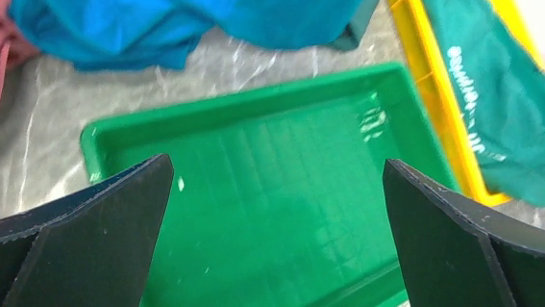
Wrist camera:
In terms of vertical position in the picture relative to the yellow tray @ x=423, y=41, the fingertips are further down.
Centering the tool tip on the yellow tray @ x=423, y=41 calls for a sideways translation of 7.2 in to the right.
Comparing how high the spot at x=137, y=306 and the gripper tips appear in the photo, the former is lower.
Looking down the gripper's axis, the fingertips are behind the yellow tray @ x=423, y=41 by 13.2 in.
